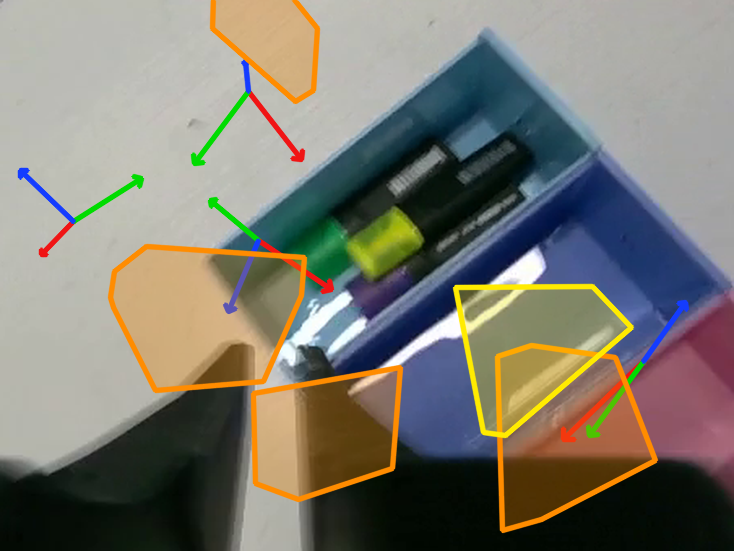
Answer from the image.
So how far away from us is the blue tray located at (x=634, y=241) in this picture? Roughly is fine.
12 in

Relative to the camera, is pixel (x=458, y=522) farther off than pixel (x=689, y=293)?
no

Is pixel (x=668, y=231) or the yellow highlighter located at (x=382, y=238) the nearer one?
pixel (x=668, y=231)

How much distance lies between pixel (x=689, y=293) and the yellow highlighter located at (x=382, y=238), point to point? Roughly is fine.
5 in

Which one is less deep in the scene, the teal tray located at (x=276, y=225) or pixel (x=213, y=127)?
the teal tray located at (x=276, y=225)

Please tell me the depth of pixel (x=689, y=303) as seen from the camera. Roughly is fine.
12 in

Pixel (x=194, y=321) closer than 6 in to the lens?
no

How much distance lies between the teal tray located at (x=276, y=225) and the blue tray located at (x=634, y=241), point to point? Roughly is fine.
6 in

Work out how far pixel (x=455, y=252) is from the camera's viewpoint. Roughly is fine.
13 in

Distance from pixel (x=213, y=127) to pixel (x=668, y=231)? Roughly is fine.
10 in

